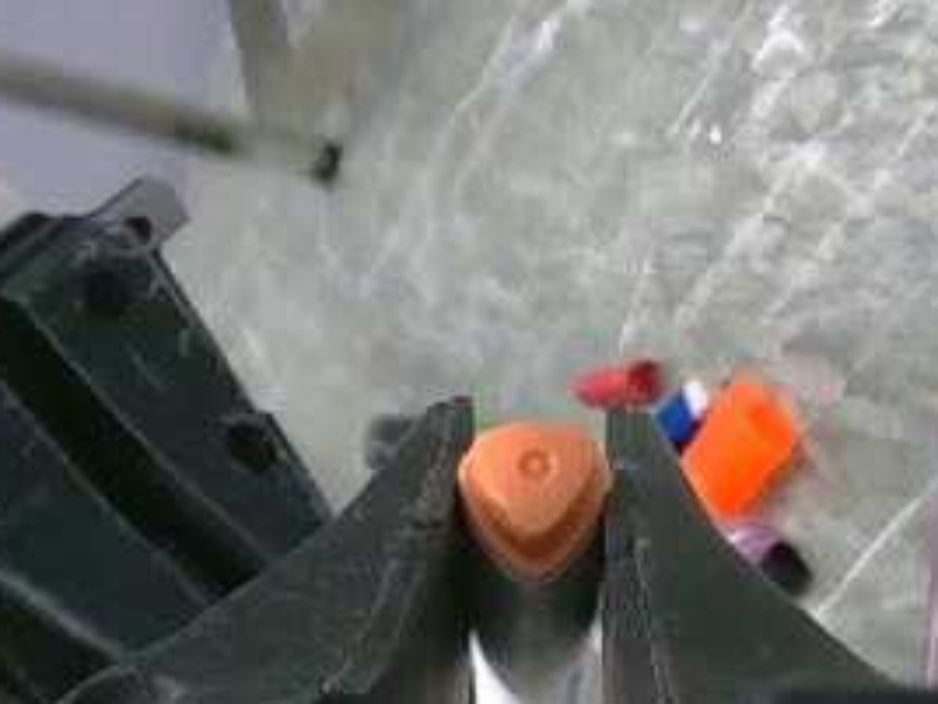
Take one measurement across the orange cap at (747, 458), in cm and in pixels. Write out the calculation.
True size ≈ 2.4 cm
Endpoints: (704, 423), (772, 478)
Size in the image = √((772 − 704)² + (478 − 423)²) = 87 px
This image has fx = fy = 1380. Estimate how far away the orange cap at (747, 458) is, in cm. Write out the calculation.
Depth = focal length × true size / size in the image = 1380 × 2.4 / 87 = 38.1 cm
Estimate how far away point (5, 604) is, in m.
0.199
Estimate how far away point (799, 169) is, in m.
0.393
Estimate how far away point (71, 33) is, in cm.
83.9
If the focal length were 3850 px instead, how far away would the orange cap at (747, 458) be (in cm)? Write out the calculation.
Depth = focal length × true size / size in the image = 3850 × 2.4 / 87 = 106.2 cm
